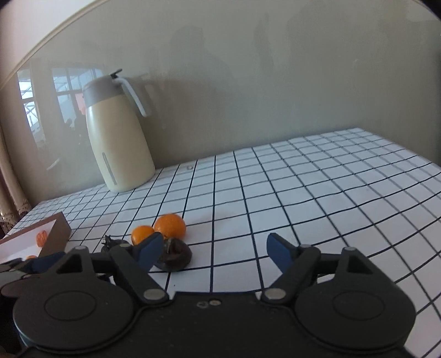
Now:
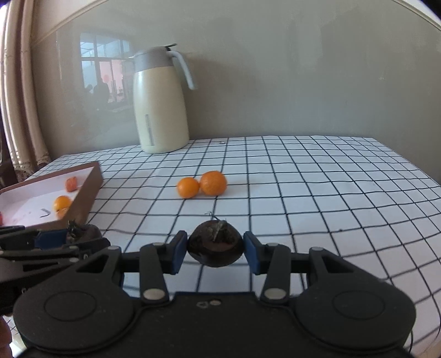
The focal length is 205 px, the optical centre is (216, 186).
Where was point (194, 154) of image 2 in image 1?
[159, 188]
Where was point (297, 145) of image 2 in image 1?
[273, 155]
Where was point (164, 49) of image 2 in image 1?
[109, 78]
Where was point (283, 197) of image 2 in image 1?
[254, 234]
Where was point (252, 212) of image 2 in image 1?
[215, 262]
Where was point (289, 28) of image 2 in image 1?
[243, 25]
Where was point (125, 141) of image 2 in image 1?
[95, 181]
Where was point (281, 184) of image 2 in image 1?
[252, 214]
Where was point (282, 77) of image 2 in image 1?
[244, 81]
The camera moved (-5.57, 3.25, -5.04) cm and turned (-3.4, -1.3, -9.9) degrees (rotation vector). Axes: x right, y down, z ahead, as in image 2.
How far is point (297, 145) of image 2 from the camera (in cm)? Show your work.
In image 1: (273, 155)
Lens distortion: too large to triangulate
Estimated depth ≈ 47.3 cm
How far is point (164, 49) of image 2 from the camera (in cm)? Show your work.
In image 1: (109, 78)
Lens distortion: too large to triangulate
Estimated depth ≈ 40.1 cm
